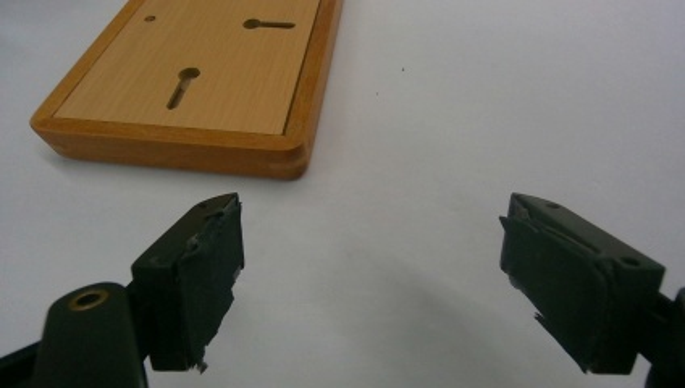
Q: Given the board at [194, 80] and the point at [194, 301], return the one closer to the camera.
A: point at [194, 301]
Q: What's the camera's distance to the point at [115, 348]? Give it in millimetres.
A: 51
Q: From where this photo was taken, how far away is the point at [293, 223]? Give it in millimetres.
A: 148
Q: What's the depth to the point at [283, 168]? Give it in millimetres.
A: 152
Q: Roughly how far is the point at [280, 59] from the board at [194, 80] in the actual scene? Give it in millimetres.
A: 42
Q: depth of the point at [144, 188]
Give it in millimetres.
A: 157
